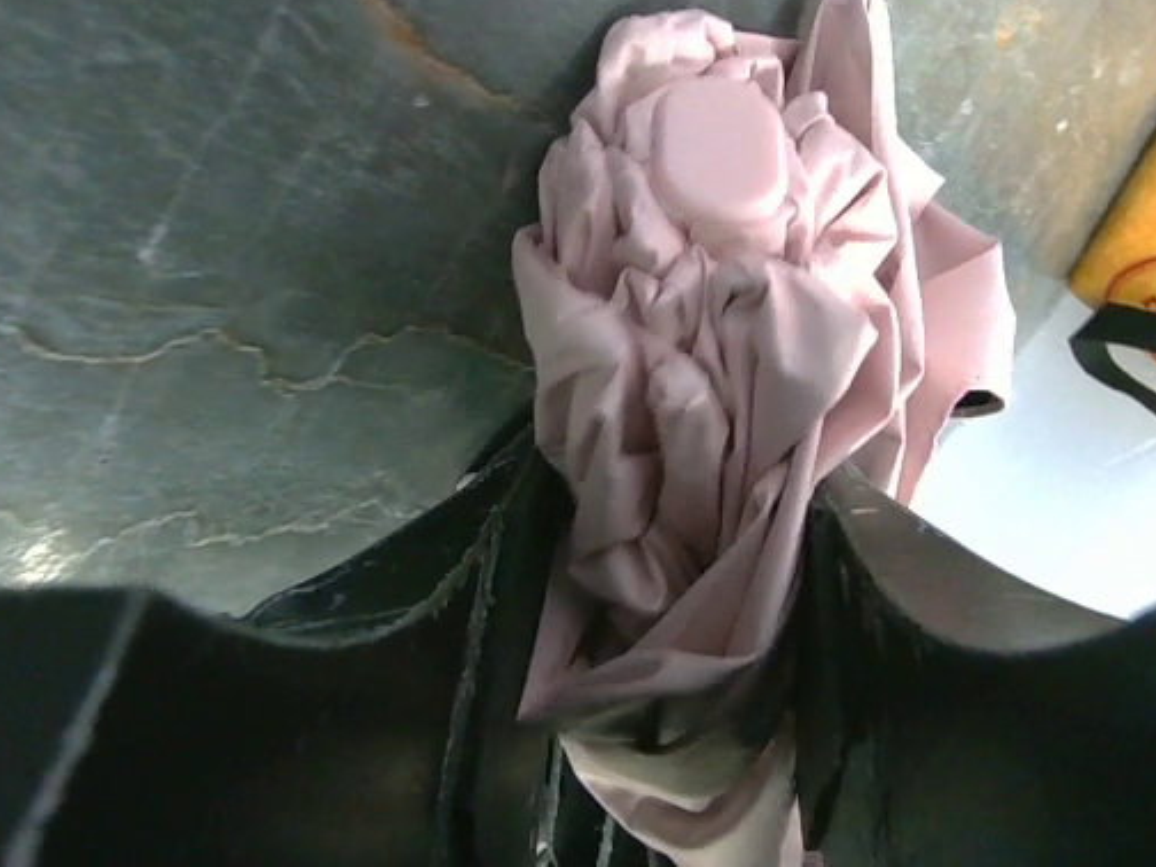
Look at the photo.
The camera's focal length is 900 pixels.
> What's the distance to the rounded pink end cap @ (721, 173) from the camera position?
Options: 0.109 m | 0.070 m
0.109 m
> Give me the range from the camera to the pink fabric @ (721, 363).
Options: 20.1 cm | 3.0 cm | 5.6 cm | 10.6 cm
10.6 cm
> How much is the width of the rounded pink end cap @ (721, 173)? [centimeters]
1.6 cm
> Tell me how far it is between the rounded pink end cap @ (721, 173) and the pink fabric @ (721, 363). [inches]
0.9 in
